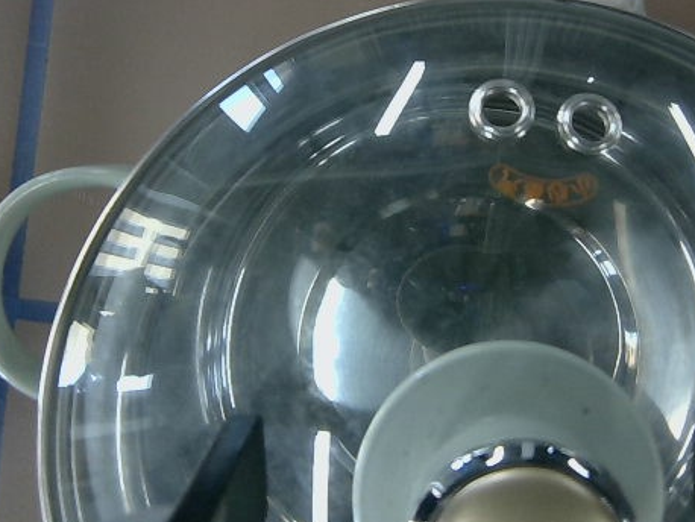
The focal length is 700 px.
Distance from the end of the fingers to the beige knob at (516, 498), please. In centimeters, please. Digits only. 2.3
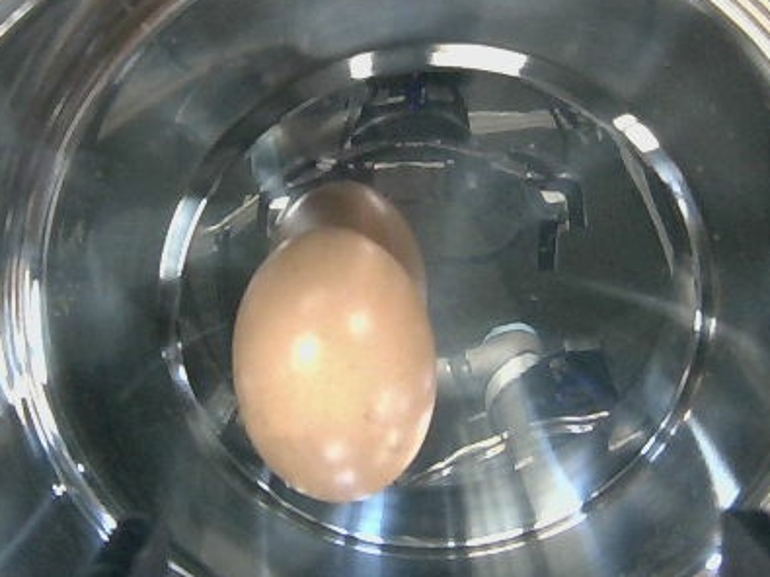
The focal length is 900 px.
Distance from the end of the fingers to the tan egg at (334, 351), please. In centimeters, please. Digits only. 4.0
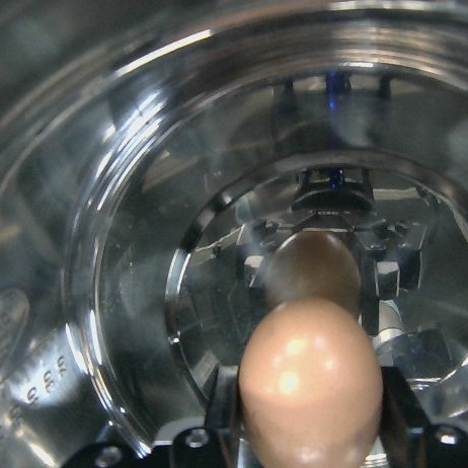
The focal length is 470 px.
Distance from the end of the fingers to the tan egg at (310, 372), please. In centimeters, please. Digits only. 3.8
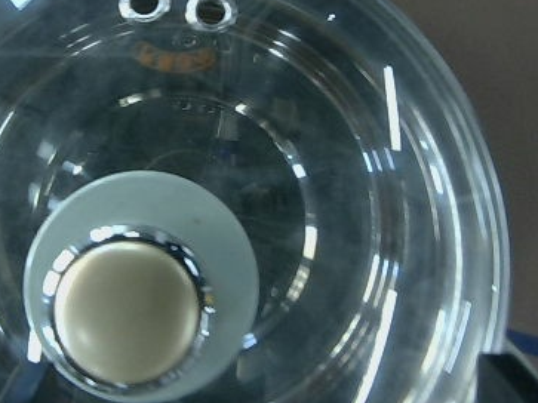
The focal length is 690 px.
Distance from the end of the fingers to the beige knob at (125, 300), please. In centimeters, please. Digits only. 3.6
